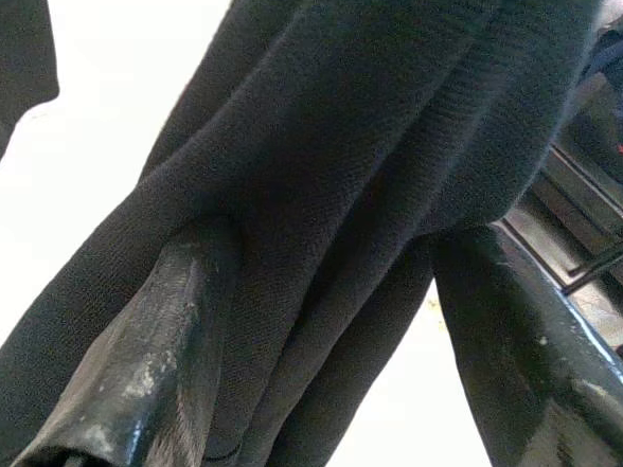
Quick one: depth of point (x=477, y=390), in millimetres? -> 74
How far apart are point (x=575, y=312) and point (x=524, y=55) in real space, point to point, in millimetres? -> 41
Who is nearer to the camera, point (x=270, y=311) or point (x=362, y=21)? -> point (x=362, y=21)
Tell me how far into the scene point (x=524, y=55) sits, measured from the camera. Measure in millimetres. -> 67
Which is at a greater distance from the camera, point (x=342, y=394) or point (x=575, y=312)? -> point (x=342, y=394)
Point (x=299, y=322) is less than 50 millimetres from camera, true? -> No.
How far is point (x=342, y=394) from point (x=270, y=311), in millimetres? -> 43
